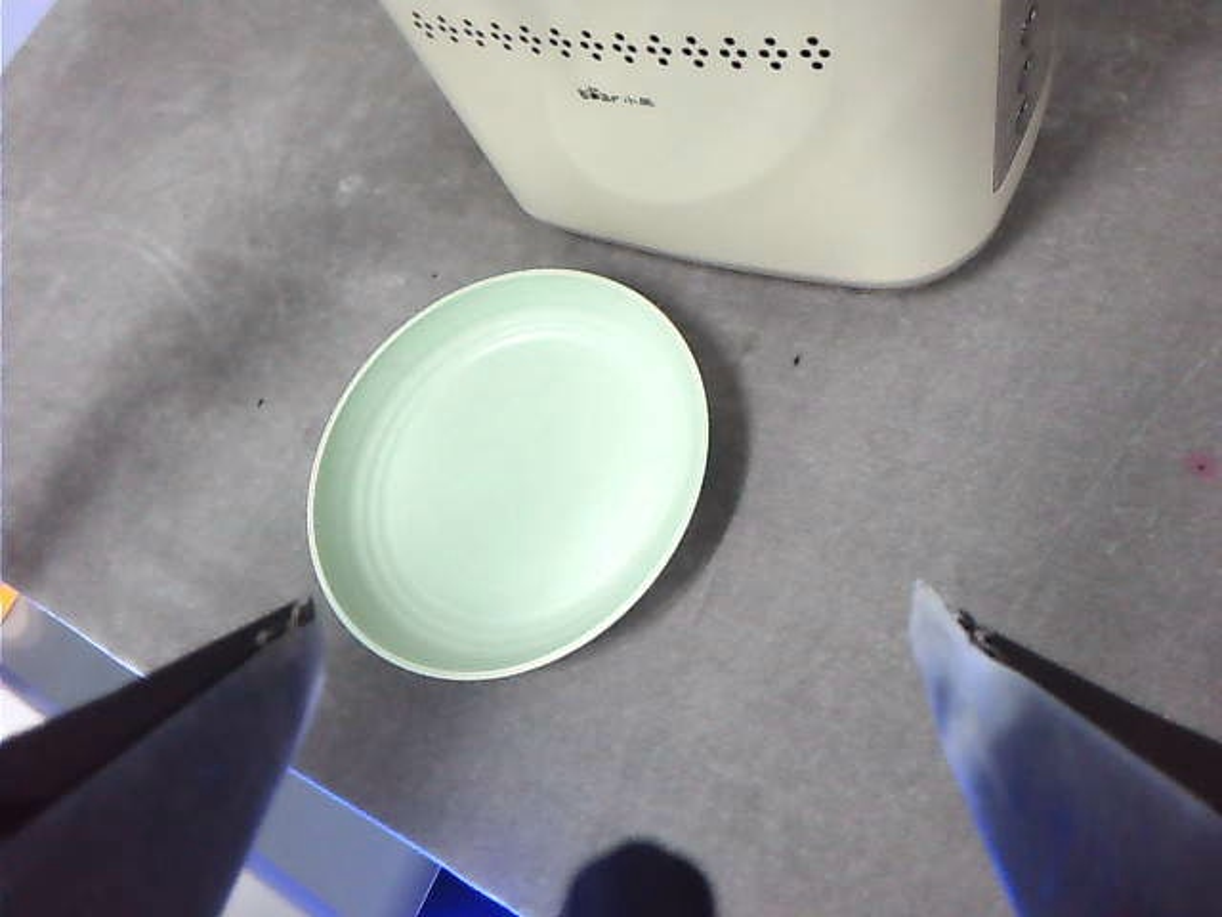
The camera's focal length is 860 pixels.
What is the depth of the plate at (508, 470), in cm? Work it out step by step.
Actual size ≈ 20.0 cm
Opposite edges: (350, 631), (666, 315)
Size in the image = √((666 - 350)² + (631 - 315)²) = 447 px
Distance from the camera = focal length × actual size / size in the image = 860 × 20.0 / 447 = 38.5 cm
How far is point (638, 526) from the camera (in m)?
0.377
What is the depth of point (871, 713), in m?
0.324
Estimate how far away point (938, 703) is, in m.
0.125
